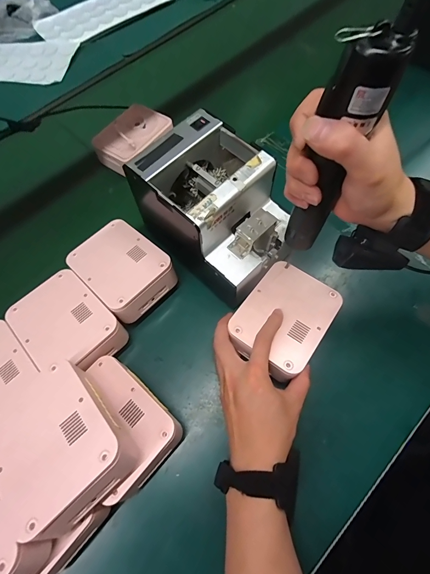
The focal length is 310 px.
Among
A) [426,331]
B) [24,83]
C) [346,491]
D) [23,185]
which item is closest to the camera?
[346,491]

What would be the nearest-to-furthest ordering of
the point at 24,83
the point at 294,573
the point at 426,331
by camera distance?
the point at 294,573 → the point at 426,331 → the point at 24,83

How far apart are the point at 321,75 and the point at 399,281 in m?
0.535

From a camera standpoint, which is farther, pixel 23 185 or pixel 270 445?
pixel 23 185

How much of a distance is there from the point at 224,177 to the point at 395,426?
380 millimetres

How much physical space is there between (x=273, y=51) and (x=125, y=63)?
1.084ft

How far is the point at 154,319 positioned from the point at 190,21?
0.766 metres

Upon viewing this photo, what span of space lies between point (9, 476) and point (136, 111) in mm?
565

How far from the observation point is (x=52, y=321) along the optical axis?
0.377m

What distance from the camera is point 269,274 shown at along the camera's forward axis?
1.306 feet

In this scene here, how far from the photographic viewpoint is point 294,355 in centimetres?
34.6

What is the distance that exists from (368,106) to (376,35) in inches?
1.39

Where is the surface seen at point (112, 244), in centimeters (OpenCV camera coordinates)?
(-14.0, -5.8, 42.3)

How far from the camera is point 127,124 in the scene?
1.798 ft

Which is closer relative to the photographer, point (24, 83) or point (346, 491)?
point (346, 491)

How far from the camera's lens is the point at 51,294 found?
1.301 feet

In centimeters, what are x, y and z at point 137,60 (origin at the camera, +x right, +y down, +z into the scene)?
(-17.6, -51.4, 70.7)

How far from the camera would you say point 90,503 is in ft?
0.884

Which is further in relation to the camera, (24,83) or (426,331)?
(24,83)

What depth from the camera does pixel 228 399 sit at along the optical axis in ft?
1.075

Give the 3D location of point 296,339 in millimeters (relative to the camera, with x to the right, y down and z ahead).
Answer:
(94, 61, 358)

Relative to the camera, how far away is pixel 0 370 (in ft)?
1.155

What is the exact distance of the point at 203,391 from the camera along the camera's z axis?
0.393m
